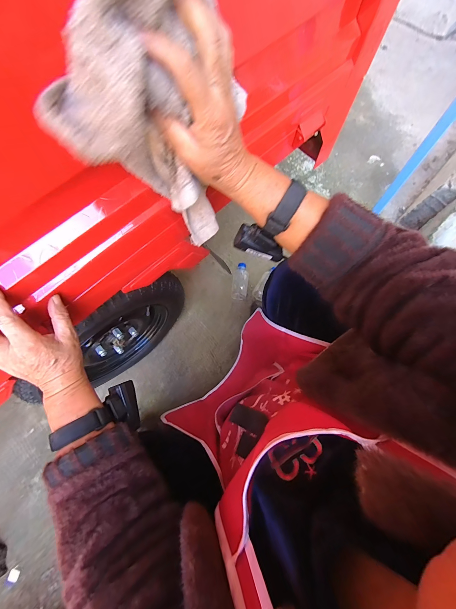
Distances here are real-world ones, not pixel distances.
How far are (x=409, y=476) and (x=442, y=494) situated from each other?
1.1 centimetres

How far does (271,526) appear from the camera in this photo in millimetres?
191

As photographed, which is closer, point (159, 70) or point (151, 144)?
point (159, 70)

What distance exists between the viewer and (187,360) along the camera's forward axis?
926 millimetres

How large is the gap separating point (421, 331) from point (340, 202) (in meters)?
0.162

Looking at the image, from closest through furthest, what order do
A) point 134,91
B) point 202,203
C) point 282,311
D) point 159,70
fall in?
point 134,91 → point 159,70 → point 202,203 → point 282,311

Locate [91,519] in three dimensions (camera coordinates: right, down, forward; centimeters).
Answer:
(-14.4, 22.6, 25.8)

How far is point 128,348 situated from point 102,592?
633mm

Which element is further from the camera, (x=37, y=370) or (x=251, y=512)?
(x=37, y=370)

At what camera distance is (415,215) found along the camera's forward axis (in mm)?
962

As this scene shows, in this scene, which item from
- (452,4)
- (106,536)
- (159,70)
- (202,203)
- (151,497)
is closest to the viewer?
(159,70)

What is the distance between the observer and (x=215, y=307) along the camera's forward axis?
99.0 cm

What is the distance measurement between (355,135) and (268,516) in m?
1.595

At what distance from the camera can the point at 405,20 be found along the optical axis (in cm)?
149.0

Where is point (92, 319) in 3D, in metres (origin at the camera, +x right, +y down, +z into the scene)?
(-0.278, 0.030, 0.504)

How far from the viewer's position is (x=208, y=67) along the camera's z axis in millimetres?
196

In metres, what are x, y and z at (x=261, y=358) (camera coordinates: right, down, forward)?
(0.082, 0.134, 0.611)

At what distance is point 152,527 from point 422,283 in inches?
14.63

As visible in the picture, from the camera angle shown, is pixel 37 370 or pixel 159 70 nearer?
pixel 159 70

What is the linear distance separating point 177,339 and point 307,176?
0.929 m

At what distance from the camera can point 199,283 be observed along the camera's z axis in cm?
101.7

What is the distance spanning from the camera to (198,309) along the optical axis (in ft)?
3.216

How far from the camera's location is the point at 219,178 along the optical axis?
0.266 meters
